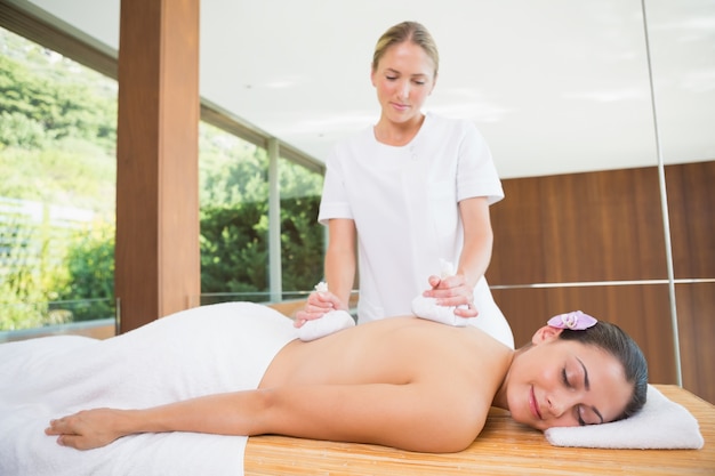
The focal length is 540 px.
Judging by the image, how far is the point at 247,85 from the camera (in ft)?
16.0

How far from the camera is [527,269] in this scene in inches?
297

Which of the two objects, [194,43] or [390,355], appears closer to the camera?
[390,355]

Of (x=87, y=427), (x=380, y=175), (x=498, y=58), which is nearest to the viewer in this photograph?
(x=87, y=427)

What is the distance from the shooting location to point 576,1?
3.56 m

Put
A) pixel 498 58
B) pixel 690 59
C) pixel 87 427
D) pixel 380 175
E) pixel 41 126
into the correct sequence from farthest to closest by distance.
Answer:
1. pixel 498 58
2. pixel 41 126
3. pixel 690 59
4. pixel 380 175
5. pixel 87 427

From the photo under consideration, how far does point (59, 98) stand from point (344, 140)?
2.72 m

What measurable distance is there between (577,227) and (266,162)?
408cm

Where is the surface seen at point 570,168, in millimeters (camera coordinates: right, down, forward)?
(2763, -904, 6965)

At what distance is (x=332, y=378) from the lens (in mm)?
1236

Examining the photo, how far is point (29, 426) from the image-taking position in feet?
3.84

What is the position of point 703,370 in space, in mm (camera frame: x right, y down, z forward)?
(1369, 525, 2127)

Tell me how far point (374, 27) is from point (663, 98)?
230 centimetres

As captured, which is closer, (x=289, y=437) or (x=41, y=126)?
(x=289, y=437)

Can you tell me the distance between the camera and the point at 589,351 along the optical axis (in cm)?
115

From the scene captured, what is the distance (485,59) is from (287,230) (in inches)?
135

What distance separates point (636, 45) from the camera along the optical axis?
4141 millimetres

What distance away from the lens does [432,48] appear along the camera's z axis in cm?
163

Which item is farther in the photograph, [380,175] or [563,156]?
[563,156]

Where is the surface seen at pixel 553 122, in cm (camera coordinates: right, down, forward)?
(204, -120, 558)

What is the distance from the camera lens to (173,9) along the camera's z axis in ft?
8.19

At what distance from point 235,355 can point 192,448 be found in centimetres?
33

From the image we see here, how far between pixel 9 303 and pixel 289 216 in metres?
3.88
